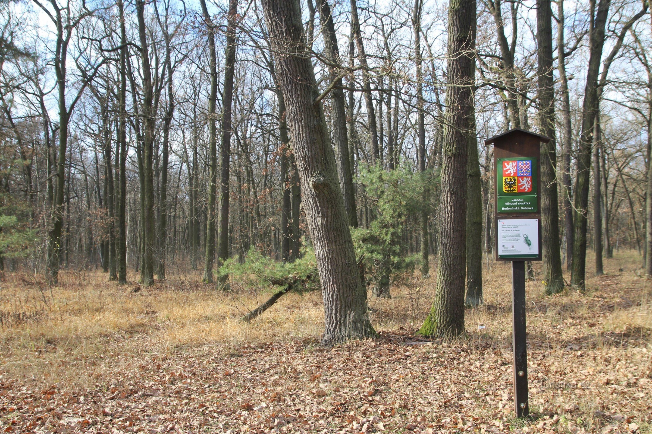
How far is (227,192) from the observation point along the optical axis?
558 inches

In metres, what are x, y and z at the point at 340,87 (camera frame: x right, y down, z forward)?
(0.20, -1.74, 5.22)

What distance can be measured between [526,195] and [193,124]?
1664cm

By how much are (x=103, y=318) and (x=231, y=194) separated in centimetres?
1223

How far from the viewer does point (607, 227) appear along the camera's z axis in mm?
22297

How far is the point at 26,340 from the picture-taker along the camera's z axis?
739 cm

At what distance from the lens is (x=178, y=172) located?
35844 millimetres

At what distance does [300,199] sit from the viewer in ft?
55.5

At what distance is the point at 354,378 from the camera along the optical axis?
4891 mm

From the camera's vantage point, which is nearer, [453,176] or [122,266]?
[453,176]

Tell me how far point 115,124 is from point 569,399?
20574 mm

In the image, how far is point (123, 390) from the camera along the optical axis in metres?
4.94

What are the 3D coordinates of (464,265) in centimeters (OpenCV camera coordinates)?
(230, 81, 644)

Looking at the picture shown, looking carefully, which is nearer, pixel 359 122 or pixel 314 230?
pixel 314 230

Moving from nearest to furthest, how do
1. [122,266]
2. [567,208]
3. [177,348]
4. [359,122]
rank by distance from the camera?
[177,348] → [567,208] → [122,266] → [359,122]

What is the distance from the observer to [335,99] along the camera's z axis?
395 inches

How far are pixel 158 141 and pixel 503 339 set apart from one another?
17.5 metres

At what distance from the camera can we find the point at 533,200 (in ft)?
12.4

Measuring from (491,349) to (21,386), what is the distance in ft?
21.8

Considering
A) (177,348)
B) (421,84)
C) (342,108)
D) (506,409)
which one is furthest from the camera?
(342,108)

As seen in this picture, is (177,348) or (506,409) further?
(177,348)

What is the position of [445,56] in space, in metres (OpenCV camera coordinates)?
(1.53, -2.05, 4.96)

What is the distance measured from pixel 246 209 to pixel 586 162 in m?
16.8
